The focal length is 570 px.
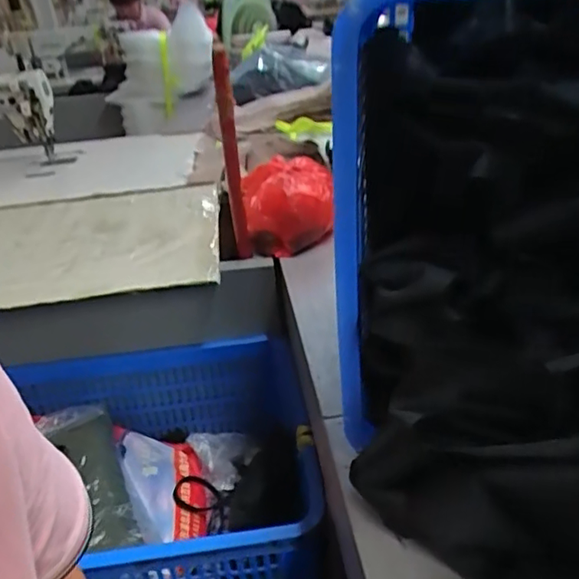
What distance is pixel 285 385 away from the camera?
1.005 m

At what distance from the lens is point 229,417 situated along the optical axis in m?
1.041

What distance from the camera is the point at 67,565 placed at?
342 mm

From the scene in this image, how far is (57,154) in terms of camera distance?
4.818 feet

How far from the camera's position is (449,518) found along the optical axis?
427mm

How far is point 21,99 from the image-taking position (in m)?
1.359

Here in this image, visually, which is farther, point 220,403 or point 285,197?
point 220,403

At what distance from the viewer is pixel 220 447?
1048mm

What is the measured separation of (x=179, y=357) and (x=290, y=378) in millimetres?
194

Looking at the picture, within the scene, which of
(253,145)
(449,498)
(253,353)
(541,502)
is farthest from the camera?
(253,145)

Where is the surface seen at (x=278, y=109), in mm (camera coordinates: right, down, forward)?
(-29, -464, 1469)

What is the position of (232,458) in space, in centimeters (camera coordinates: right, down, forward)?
(-10.7, 31.6, 107.0)

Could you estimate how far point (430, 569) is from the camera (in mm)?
455

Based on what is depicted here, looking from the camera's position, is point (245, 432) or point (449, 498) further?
point (245, 432)

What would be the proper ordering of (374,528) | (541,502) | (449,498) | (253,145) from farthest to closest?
(253,145), (374,528), (449,498), (541,502)

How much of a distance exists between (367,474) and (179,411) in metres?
0.616

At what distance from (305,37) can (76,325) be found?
194.3cm

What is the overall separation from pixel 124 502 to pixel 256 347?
1.046 feet

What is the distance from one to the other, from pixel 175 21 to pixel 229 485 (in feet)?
5.708

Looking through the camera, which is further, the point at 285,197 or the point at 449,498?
the point at 285,197

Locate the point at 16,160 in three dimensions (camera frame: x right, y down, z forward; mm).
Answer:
(-708, -335, 1483)

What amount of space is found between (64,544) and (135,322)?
64.6 cm

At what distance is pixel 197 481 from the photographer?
94.9cm
